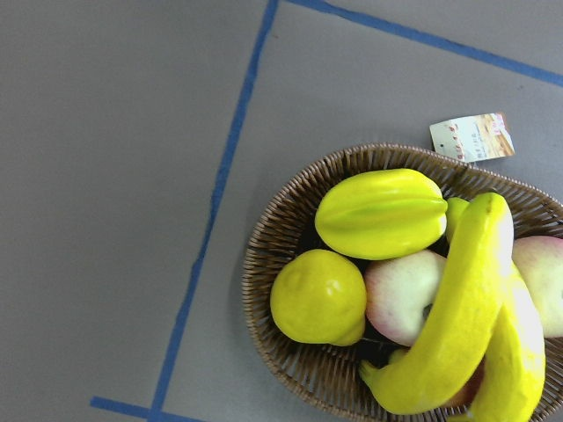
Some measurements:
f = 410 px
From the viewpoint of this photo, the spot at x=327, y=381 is 345 millimeters away.
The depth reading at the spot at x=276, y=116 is 365 millimeters.
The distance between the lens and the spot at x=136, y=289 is 366 millimeters.
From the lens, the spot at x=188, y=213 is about 365 millimeters away.
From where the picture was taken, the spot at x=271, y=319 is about 337 millimeters away.
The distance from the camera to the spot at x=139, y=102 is 358 millimeters.
